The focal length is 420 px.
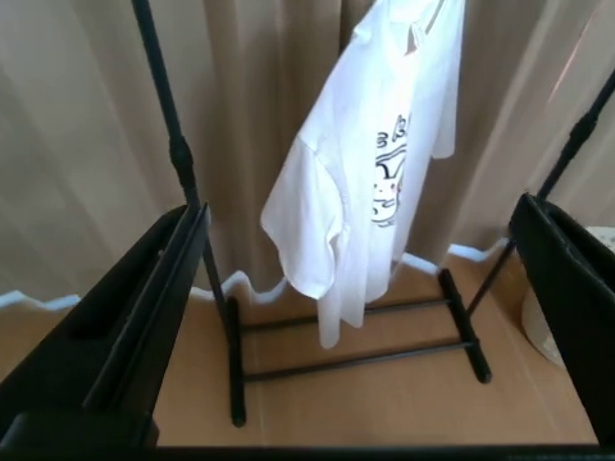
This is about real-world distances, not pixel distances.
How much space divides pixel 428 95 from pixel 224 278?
36.24 inches

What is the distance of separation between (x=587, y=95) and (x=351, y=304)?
2.623 ft

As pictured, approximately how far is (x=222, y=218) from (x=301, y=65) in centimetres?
47.7

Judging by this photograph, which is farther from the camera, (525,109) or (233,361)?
(233,361)

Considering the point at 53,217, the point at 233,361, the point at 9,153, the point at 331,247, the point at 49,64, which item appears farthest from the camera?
the point at 233,361

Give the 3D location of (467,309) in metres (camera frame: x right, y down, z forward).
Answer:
(0.551, 0.271, 1.418)

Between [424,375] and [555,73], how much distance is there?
912 millimetres

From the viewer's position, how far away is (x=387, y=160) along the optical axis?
71.5 centimetres

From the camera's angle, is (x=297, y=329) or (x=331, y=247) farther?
(x=297, y=329)

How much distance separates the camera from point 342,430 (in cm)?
118.7

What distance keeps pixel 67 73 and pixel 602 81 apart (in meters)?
1.186

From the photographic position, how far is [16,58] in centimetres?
75.3

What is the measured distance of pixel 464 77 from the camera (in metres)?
0.966

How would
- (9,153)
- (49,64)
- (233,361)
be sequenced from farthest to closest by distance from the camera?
(233,361), (9,153), (49,64)

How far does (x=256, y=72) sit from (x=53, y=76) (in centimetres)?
36.6

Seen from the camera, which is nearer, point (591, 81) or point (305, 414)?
point (591, 81)

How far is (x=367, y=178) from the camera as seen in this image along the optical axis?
639 mm

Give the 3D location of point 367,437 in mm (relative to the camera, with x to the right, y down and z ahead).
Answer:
(170, 585, 1177)

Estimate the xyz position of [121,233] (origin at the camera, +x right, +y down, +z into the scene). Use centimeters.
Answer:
(-49.1, 0.8, 114.2)

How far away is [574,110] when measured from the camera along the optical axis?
1061 mm

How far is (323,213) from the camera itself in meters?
0.555

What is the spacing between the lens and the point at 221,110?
0.891 metres

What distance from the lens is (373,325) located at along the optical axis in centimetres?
138.9
